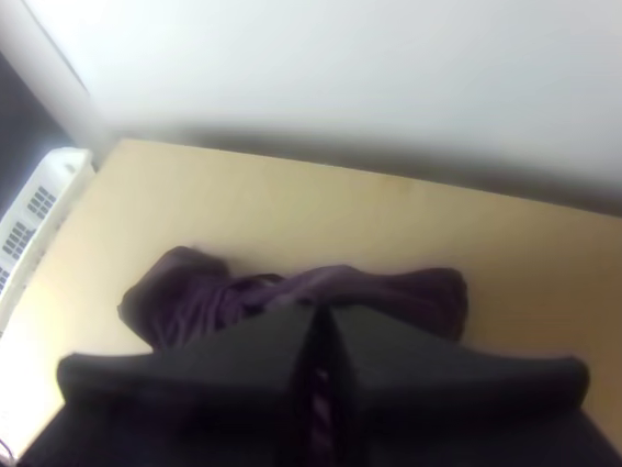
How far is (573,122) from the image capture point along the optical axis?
1.199 ft

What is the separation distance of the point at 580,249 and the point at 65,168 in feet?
3.76

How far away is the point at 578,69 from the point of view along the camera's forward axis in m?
0.31

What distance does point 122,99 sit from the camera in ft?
2.78

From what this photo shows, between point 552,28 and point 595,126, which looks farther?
point 595,126

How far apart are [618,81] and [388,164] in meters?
0.38

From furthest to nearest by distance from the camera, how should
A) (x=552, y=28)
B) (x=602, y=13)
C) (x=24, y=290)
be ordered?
(x=24, y=290)
(x=552, y=28)
(x=602, y=13)

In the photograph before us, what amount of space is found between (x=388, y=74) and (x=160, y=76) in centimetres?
48.7

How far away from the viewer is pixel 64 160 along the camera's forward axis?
0.84 meters

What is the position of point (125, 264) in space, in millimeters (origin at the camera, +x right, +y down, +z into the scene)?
(-276, 49, 513)

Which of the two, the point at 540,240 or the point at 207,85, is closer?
the point at 540,240

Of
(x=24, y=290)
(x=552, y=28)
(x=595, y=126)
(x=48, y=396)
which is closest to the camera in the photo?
(x=552, y=28)

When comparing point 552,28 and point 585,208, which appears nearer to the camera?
point 552,28

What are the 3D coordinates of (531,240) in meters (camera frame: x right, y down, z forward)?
(0.231, 0.010, 0.348)

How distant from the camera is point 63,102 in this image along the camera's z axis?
1087 mm

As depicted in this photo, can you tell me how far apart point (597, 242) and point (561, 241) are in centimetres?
4.5

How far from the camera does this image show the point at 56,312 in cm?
51.3

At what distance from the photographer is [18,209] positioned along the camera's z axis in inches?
33.15

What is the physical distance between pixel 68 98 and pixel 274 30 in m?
0.97

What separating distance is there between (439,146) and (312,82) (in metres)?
0.21

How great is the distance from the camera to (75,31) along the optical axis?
0.67 meters

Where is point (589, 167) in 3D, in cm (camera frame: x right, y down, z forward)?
(37.5, -8.2, 40.1)

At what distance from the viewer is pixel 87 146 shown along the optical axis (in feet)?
4.37
